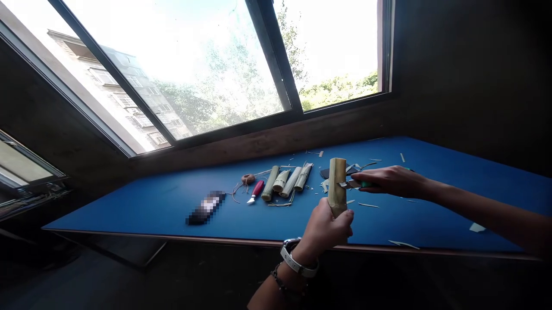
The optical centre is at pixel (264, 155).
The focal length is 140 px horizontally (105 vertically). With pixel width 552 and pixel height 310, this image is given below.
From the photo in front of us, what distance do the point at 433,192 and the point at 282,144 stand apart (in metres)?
0.679

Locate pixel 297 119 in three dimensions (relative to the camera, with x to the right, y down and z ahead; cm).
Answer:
(18.1, -26.2, 75.0)

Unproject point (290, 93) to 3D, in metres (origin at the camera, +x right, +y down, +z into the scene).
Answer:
(0.134, -0.419, 0.692)

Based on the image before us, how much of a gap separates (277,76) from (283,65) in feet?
0.193

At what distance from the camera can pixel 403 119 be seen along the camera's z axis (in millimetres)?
629

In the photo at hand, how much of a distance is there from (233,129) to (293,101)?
1.338ft

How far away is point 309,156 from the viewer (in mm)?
699

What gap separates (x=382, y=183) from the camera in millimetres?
243

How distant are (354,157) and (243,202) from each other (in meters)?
0.512

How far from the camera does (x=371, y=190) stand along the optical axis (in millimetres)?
250

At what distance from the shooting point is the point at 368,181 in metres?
0.255

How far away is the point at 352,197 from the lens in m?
0.374

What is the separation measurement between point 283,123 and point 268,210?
600 millimetres

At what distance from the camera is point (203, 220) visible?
468 mm

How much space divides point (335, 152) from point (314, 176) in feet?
0.870

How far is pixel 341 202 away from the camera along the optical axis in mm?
239

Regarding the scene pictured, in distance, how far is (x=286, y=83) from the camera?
666 mm

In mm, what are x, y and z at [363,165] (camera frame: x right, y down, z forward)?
(366, 50, 498)
